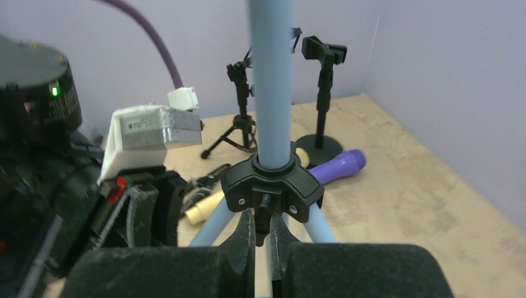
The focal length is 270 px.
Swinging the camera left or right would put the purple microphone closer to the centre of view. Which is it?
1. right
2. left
1
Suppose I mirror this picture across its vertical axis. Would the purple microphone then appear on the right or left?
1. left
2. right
1
